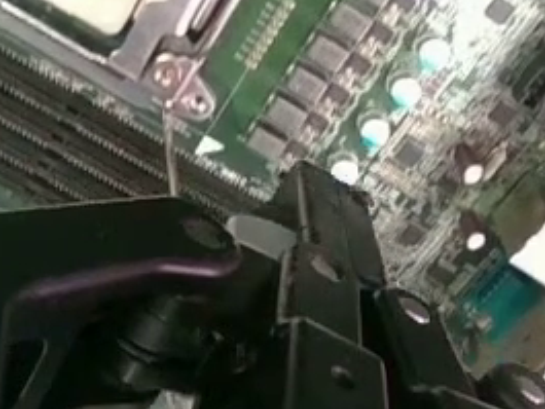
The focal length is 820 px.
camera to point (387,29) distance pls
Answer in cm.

22.2

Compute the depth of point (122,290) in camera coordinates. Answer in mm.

97

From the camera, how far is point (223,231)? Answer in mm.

116

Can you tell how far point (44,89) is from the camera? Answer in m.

0.236

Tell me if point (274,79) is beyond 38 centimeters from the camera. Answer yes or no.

no

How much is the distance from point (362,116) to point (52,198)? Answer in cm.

9.9

